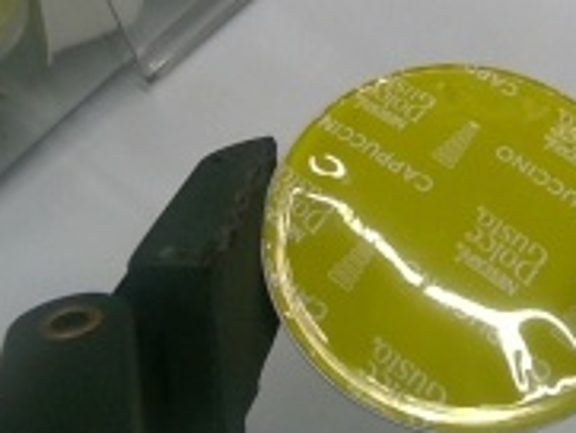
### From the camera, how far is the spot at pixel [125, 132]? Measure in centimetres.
Close to 22.1 centimetres.

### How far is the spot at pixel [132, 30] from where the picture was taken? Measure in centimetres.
Roughly 21.6 centimetres from the viewpoint.

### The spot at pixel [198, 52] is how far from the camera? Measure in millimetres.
I'd estimate 231 millimetres.

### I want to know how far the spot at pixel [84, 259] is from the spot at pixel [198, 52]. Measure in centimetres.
I get 7.5 centimetres.

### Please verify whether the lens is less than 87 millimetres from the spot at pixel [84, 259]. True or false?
False.

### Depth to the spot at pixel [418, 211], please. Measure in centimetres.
The depth is 8.9 centimetres.

